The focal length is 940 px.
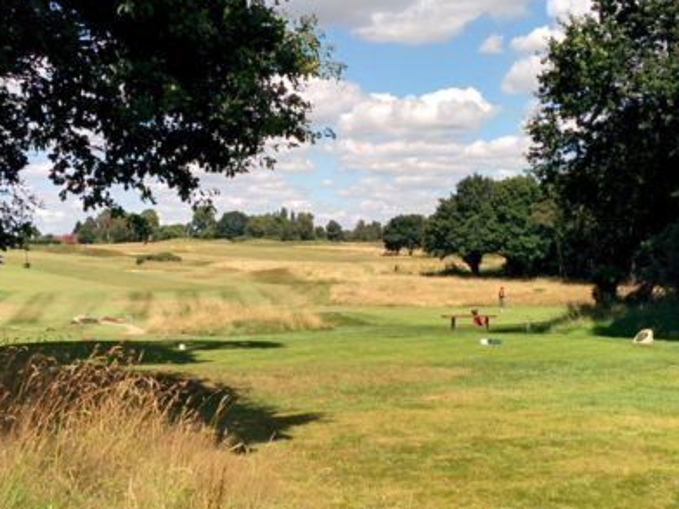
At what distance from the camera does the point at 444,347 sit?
81.3 ft

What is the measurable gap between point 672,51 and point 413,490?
2653 cm

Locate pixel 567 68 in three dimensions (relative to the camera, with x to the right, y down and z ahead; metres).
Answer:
(8.01, -6.56, 33.97)

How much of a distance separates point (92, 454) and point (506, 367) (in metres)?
13.8

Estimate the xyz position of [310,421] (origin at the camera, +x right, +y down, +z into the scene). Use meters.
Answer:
(-0.41, 2.39, 13.41)

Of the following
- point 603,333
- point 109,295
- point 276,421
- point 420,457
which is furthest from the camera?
point 109,295

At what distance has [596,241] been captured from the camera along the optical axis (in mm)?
46526

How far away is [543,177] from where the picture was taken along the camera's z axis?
3668 cm

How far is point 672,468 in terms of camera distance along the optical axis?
32.8 ft

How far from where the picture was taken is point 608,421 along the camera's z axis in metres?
12.8

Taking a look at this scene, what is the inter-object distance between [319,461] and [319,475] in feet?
2.38

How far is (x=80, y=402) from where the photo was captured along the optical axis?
7520 millimetres

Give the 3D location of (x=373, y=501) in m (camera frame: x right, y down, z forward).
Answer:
(0.31, 2.30, 8.76)

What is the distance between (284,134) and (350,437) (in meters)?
5.12

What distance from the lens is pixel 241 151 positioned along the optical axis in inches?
584

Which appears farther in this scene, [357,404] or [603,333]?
[603,333]

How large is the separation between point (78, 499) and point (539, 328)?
29846mm

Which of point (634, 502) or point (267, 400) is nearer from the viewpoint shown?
point (634, 502)

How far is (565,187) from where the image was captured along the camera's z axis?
3687 centimetres

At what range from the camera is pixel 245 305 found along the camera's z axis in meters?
43.7

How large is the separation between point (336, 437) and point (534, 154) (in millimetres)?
25967

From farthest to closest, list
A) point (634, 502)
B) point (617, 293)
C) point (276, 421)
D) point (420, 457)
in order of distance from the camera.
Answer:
point (617, 293) > point (276, 421) > point (420, 457) > point (634, 502)

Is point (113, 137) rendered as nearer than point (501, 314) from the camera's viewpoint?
Yes
